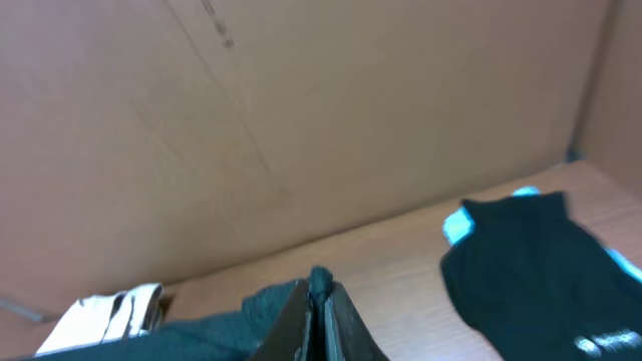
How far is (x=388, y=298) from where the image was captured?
67.1 cm

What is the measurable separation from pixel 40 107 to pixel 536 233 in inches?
36.29

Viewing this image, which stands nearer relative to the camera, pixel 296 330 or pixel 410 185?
pixel 296 330

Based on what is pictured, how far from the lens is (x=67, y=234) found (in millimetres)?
729

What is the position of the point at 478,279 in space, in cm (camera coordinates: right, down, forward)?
(30.5, 19.0, 61.4)

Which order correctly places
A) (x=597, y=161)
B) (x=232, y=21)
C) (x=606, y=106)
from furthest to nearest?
1. (x=597, y=161)
2. (x=606, y=106)
3. (x=232, y=21)

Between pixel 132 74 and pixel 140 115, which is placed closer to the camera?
pixel 132 74

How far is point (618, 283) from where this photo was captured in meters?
0.532

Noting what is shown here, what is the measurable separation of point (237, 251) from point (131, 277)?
0.303m

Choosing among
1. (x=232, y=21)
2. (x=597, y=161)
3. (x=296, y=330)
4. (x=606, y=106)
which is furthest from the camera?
(x=597, y=161)

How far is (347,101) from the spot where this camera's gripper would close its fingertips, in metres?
0.529

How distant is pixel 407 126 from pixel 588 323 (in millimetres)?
436

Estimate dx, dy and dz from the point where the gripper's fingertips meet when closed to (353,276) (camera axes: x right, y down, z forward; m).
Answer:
(0.081, 0.186, 0.643)

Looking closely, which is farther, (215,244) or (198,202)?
(215,244)

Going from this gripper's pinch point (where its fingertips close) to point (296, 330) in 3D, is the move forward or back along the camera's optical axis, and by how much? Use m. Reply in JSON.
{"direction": "back", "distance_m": 0.031}

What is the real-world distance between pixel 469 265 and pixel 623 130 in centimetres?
38.9

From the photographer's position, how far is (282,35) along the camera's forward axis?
0.498 metres

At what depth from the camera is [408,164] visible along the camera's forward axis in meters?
0.715

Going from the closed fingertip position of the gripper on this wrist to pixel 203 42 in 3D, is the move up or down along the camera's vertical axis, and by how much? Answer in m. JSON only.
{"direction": "up", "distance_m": 0.241}

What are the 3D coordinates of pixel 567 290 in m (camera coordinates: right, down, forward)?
(0.426, 0.190, 0.550)

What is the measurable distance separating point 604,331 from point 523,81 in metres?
0.437

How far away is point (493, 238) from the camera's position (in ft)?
2.164

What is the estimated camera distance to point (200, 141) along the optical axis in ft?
1.980

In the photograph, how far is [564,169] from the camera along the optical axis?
2.451 feet

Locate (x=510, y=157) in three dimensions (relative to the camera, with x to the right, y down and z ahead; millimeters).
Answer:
(440, -49, 741)

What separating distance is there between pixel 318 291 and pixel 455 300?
0.623m

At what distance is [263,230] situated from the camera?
2.617 feet
